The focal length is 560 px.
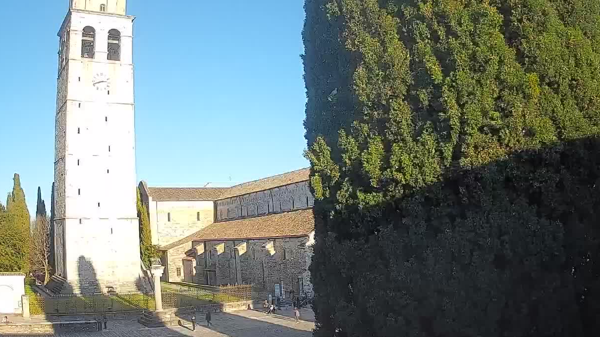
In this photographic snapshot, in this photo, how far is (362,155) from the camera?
7127 mm

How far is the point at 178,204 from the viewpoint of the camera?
53.1 meters

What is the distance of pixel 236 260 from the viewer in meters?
40.4

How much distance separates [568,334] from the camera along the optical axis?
6.06 metres

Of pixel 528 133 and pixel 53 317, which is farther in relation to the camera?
pixel 53 317

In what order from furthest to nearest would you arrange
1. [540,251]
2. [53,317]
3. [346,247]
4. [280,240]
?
[280,240]
[53,317]
[346,247]
[540,251]

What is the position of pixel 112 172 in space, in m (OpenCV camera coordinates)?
(-13.05, 0.29, 38.06)

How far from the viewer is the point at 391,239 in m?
6.55

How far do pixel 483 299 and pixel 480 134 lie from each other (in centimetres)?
178

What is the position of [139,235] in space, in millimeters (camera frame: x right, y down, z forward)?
(-12873, 5355, 44268)

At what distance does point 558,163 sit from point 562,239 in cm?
88

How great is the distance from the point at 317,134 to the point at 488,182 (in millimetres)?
2484

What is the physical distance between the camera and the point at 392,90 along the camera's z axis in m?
6.90

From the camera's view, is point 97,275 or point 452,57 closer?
point 452,57

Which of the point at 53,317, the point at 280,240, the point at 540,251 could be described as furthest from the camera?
the point at 280,240

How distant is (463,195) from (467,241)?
60 cm

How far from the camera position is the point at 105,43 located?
38.5 meters

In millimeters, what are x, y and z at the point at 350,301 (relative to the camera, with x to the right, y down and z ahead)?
(609, 1647, 7199)

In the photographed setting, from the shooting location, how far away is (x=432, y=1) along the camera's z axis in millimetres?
6802

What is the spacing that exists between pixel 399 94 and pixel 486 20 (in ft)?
4.16

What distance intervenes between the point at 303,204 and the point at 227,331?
19200mm

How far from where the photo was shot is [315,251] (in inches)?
310

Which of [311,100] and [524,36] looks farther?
[311,100]
